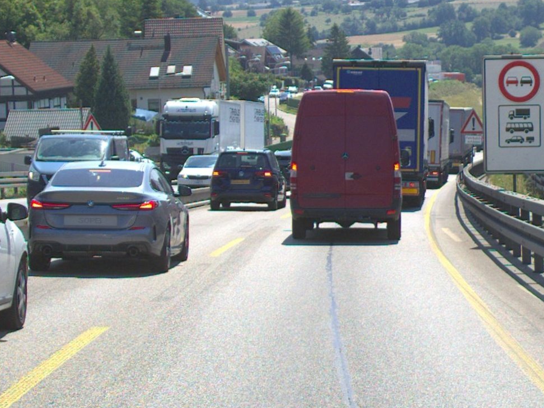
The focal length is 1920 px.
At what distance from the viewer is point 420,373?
1347cm

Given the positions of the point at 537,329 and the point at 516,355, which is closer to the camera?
the point at 516,355

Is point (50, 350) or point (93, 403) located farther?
point (50, 350)

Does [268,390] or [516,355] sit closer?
[268,390]

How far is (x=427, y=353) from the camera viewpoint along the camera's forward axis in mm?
14739

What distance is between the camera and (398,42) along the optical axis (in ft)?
172

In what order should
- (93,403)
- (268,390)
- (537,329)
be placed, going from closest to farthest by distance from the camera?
(93,403), (268,390), (537,329)

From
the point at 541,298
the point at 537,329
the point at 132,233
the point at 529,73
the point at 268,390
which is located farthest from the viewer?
the point at 529,73

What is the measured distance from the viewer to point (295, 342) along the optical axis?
15.4m

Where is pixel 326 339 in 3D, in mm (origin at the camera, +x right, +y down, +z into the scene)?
(446, 1110, 15830)

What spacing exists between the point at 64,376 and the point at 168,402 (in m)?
1.43

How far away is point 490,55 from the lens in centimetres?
3270

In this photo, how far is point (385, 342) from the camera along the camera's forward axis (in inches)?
611

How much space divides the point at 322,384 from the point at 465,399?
1125 mm

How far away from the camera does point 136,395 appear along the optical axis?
12.2 m

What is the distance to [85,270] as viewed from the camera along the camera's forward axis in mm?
24323

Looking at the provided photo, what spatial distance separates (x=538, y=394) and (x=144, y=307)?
723cm

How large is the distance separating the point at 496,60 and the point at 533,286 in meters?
10.8

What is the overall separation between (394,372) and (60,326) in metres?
4.22

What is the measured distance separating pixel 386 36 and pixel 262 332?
120 ft

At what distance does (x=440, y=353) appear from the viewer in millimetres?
14705

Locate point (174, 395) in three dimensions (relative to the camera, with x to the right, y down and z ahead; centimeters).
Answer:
(-61, 119, 1201)

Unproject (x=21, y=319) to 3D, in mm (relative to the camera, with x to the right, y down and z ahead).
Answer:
(-2051, 939, 15812)
